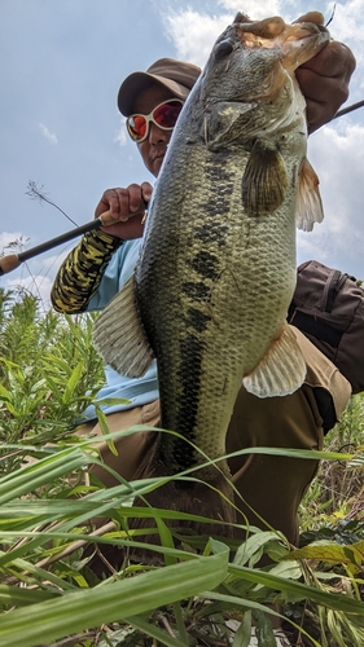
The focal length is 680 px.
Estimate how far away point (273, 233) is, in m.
0.966
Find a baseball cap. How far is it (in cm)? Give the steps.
Pixel: (159, 75)
Opposite edges: (118, 96), (198, 67)
Size in pixels = √((198 − 118)² + (96 − 67)²) = 85 px
Physical size ≈ 20.0 cm
Depth = focal length × physical size ÷ size in pixels = 680 × 20.0 ÷ 85 = 160.0 cm
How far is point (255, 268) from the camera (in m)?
0.944
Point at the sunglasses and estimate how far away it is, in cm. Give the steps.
Pixel: (157, 118)
Opposite edges: (128, 132), (182, 105)
Size in pixels = √((182 − 128)² + (132 − 105)²) = 60 px
Physical size ≈ 13.2 cm
Depth = focal length × physical size ÷ size in pixels = 680 × 13.2 ÷ 60 = 149.6 cm
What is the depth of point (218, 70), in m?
1.107
